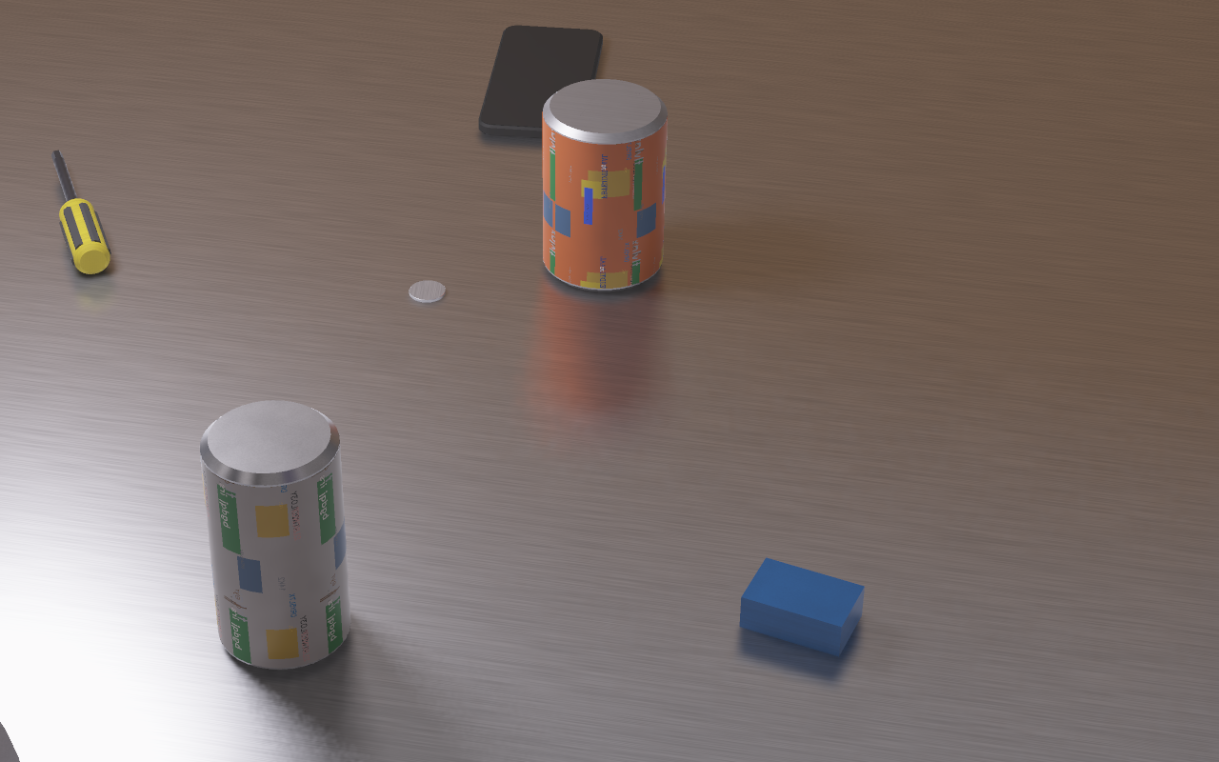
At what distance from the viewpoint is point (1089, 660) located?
1225 mm

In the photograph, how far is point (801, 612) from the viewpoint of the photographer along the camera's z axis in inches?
48.10

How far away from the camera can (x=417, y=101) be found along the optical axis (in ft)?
5.513

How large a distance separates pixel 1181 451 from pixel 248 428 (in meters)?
0.529

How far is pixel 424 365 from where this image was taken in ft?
4.676

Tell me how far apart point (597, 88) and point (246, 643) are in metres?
0.441

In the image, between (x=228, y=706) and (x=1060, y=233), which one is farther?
(x=1060, y=233)

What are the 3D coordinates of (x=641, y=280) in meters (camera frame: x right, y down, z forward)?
(0.019, -0.061, 1.491)

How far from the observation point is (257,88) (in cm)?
169.2

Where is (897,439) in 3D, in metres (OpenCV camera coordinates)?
(0.161, 0.033, 1.373)

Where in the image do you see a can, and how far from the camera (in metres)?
[276, 533], 1.156 metres

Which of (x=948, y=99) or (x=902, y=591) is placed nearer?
(x=902, y=591)

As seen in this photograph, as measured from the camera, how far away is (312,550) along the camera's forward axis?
1.171 meters

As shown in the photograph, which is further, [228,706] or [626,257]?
[626,257]

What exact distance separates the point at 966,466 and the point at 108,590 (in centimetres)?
46.7

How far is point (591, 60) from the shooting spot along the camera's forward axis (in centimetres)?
171.5

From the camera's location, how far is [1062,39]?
5.803 ft

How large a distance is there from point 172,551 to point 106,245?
28.4 cm

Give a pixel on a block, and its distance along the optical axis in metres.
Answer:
[802, 607], 1.225 metres
